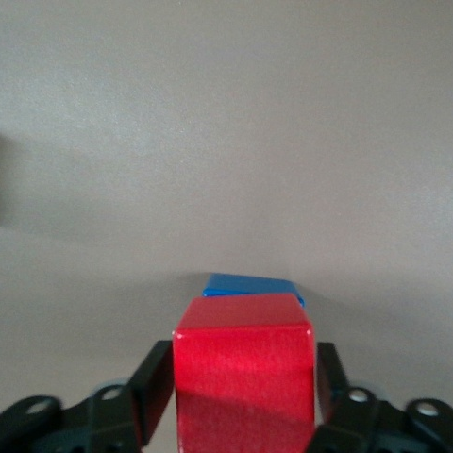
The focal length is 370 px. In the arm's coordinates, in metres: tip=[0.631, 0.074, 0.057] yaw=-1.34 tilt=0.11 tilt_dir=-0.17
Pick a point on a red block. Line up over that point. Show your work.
Red block: pixel (243, 368)
Going straight down, the gripper lands at: (248, 360)
Error right in the picture ≈ -0.002 m
Error up in the picture ≈ 0.011 m, after correcting for the viewing angle (in raw pixels, the point is below the landing spot)
Picture right, in the arm's axes = (cos(yaw), sin(yaw)) = (cos(-1.34), sin(-1.34)) = (0.229, -0.973)
Picture up, in the arm's axes = (-sin(yaw), cos(yaw)) = (0.973, 0.229)
Move = error right * picture right + error up * picture up = -0.002 * (0.229, -0.973) + 0.011 * (0.973, 0.229) = (0.010, 0.004) m
New position = tip + move = (0.631, 0.074) + (0.010, 0.004) = (0.641, 0.078) m
Distance to move = sqrt(0.010^2 + 0.004^2) = 0.011 m
Already lined up (within 0.02 m)? 0.011 < 0.02, so yes
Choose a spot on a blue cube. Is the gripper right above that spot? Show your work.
Blue cube: pixel (251, 283)
Going straight down, the gripper lands at: (248, 360)
Error right in the picture ≈ 0.001 m
Error up in the picture ≈ 0.027 m
Picture right, in the arm's axes = (cos(yaw), sin(yaw)) = (cos(-1.34), sin(-1.34)) = (0.229, -0.973)
Picture up, in the arm's axes = (-sin(yaw), cos(yaw)) = (0.973, 0.229)
Move = error right * picture right + error up * picture up = 0.001 * (0.229, -0.973) + 0.027 * (0.973, 0.229) = (0.026, 0.005) m
New position = tip + move = (0.631, 0.074) + (0.026, 0.005) = (0.657, 0.079) m
Distance to move = sqrt(0.026^2 + 0.005^2) = 0.026 m
Lined up (within 0.02 m)? 0.026 >= 0.02, so no
